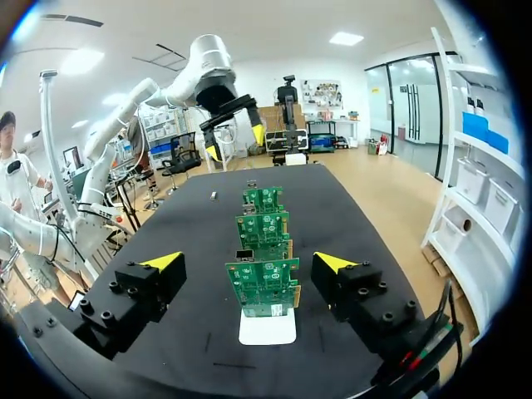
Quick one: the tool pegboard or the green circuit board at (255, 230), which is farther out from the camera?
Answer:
the tool pegboard
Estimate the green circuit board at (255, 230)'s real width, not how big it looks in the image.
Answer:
6.1 cm
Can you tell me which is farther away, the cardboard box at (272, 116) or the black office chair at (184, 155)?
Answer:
the cardboard box
